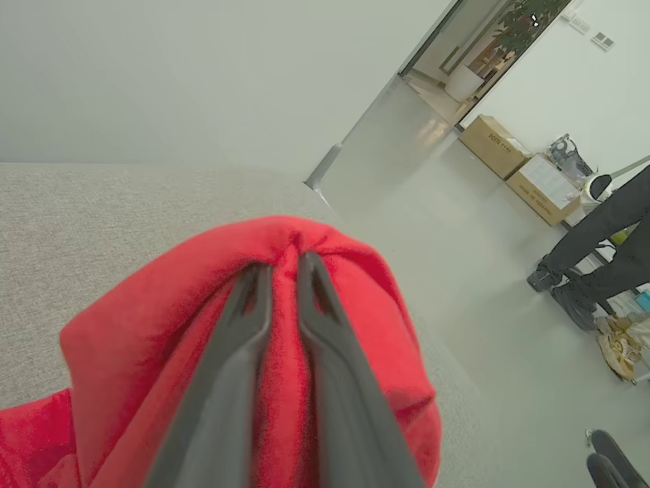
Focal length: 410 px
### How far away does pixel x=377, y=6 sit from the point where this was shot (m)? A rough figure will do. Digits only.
0.9

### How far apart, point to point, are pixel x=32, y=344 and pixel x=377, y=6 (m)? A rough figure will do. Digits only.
0.9

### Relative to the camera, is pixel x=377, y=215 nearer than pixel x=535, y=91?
yes

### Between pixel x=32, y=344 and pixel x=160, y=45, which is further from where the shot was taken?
pixel x=160, y=45

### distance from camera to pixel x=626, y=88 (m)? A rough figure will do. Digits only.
3.5

